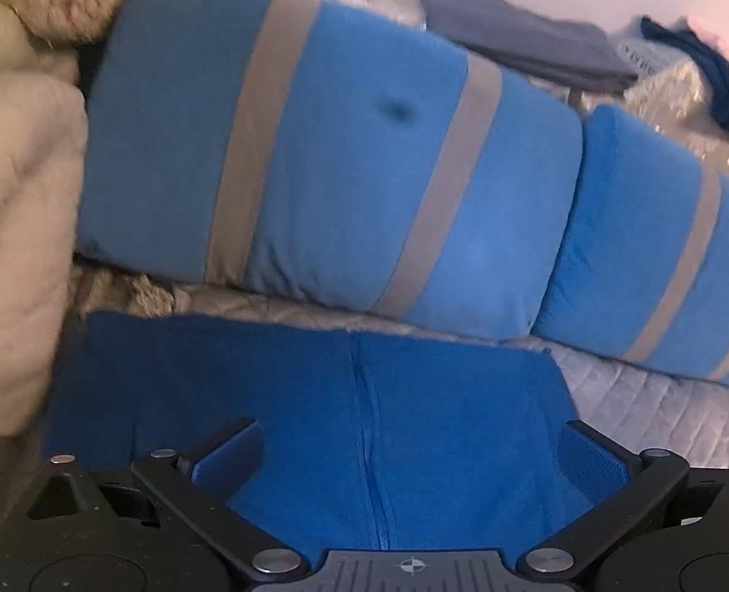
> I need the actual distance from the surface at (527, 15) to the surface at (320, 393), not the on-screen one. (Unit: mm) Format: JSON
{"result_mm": 527}
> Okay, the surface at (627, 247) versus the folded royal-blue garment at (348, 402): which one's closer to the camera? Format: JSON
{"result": "folded royal-blue garment at (348, 402)"}
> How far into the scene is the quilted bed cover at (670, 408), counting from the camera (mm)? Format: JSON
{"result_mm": 533}
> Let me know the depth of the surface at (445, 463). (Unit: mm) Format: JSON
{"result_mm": 372}
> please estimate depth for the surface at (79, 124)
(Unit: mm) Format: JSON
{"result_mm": 327}
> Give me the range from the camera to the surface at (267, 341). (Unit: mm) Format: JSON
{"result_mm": 412}
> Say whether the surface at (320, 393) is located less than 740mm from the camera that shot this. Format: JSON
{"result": true}
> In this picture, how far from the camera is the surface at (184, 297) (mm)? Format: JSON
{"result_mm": 449}
